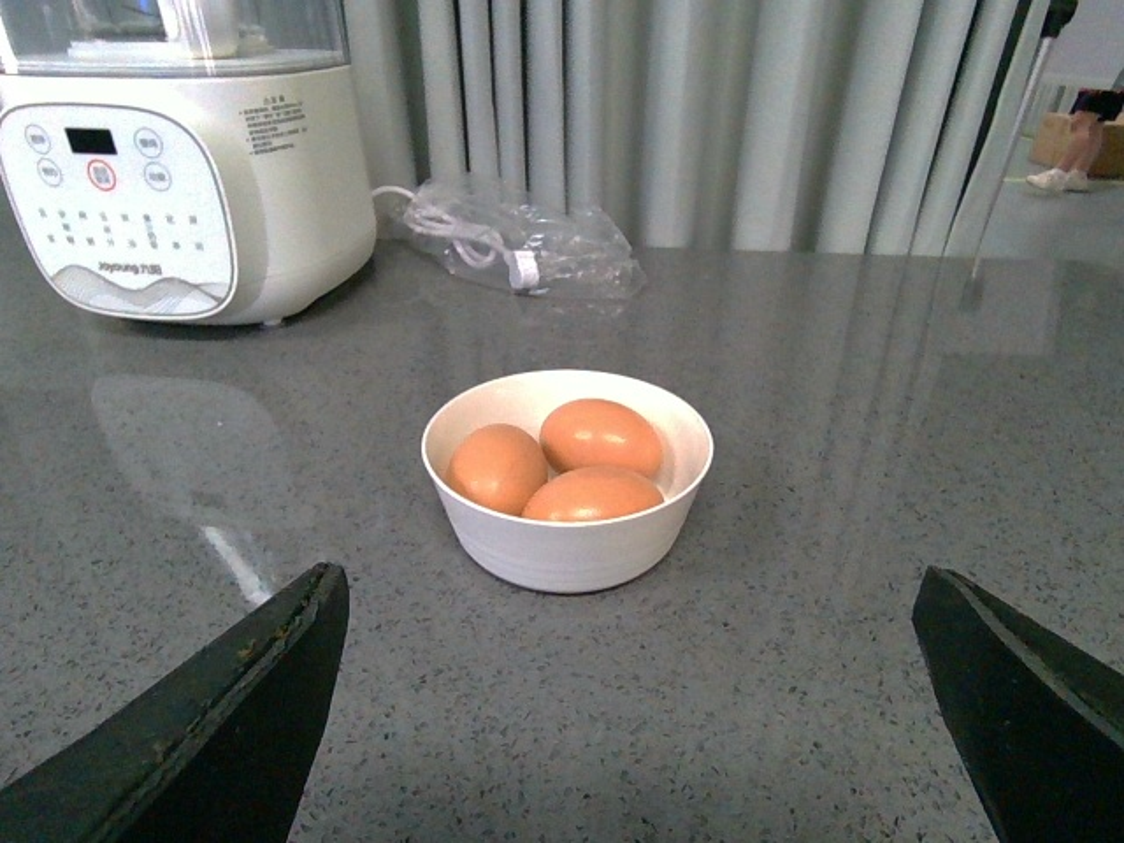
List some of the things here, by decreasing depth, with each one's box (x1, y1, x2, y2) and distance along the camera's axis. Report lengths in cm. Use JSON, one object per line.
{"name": "white curtain", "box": [346, 0, 1048, 255], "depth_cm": 62.0}
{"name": "white cable", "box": [372, 186, 539, 292], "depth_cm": 61.3}
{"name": "clear plastic bag", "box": [383, 174, 646, 300], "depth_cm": 60.7}
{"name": "white kitchen appliance", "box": [0, 0, 376, 325], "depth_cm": 40.3}
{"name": "brown egg", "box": [539, 399, 664, 478], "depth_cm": 30.4}
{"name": "brown egg", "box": [444, 423, 548, 516], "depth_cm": 27.6}
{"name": "brown egg", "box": [522, 465, 664, 522], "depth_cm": 25.6}
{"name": "white bowl", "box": [422, 371, 713, 594], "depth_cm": 24.9}

